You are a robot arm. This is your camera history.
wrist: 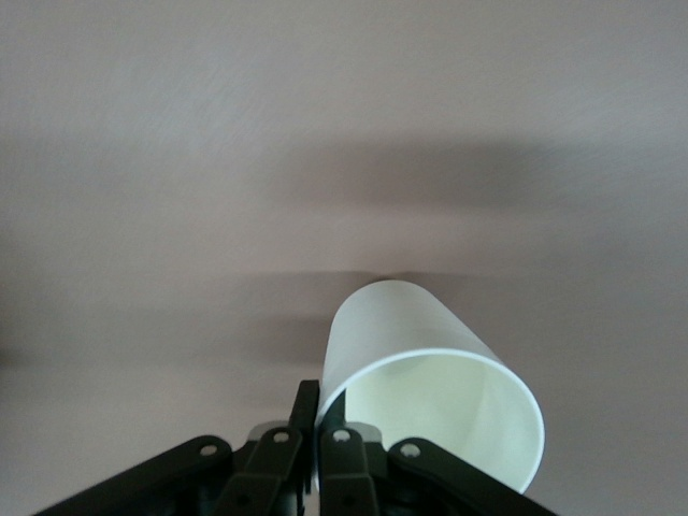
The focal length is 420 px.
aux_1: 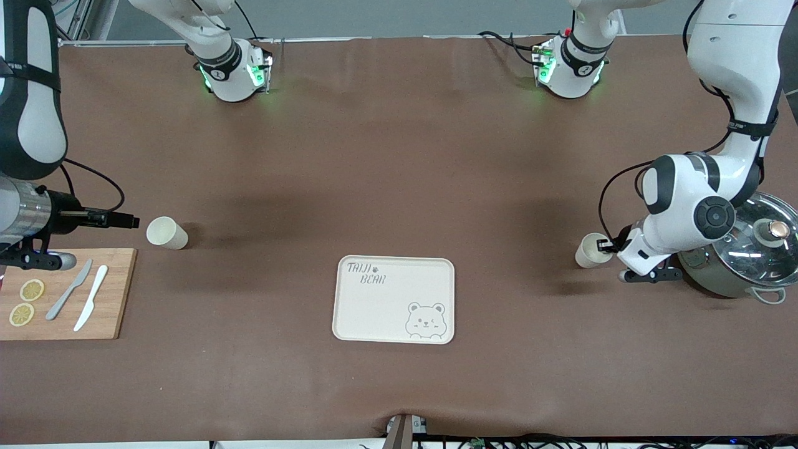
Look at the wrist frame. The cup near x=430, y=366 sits 212 millimetres from the camera.
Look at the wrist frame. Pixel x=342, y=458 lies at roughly 109 millimetres from the camera.
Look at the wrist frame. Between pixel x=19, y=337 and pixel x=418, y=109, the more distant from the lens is pixel x=19, y=337.
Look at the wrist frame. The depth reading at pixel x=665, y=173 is 200 millimetres.
